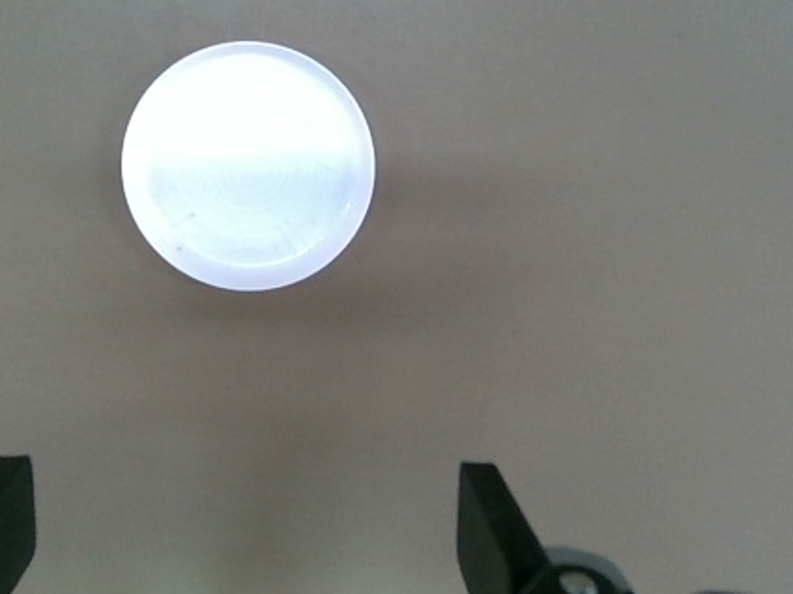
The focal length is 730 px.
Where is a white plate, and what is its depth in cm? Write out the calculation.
Location: (247, 155)
Endpoints: (122, 166), (373, 166)
Size in pixels = 373 - 122 = 251 px
True size ≈ 18.4 cm
Depth = focal length × true size / size in pixels = 730 × 18.4 / 251 = 53.5 cm
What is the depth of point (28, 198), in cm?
54.9
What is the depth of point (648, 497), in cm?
61.7
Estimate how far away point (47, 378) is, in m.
0.583
